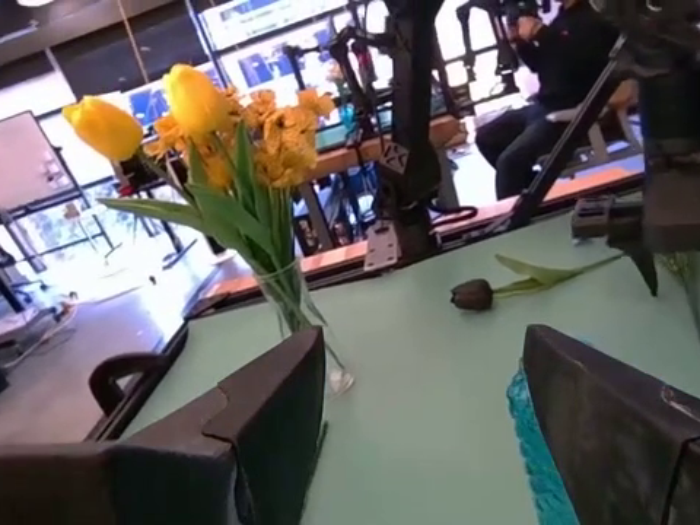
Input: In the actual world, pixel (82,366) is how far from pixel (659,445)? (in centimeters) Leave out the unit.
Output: 340.2
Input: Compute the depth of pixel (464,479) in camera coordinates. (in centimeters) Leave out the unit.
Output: 32.8
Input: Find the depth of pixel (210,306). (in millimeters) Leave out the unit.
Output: 757
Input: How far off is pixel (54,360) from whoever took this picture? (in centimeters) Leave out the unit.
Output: 321.2
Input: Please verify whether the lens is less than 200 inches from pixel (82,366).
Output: Yes.
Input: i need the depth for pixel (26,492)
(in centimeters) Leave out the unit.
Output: 3.7
